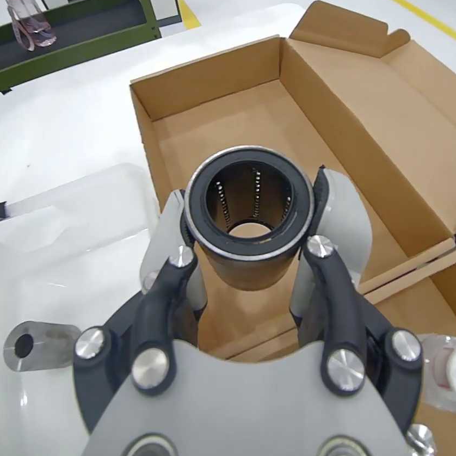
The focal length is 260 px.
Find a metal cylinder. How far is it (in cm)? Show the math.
Position in the image: (38, 346)
Edge pixels: (39, 370), (44, 322)
Size in the image = sqrt((44 - 39)**2 + (370 - 322)**2) = 48 px
Physical size ~ 3.8 cm
Depth = focal length * physical size / size in the image = 260 * 3.8 / 48 = 20.6 cm
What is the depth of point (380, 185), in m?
0.263
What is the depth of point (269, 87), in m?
0.394
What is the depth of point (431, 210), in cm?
21.2
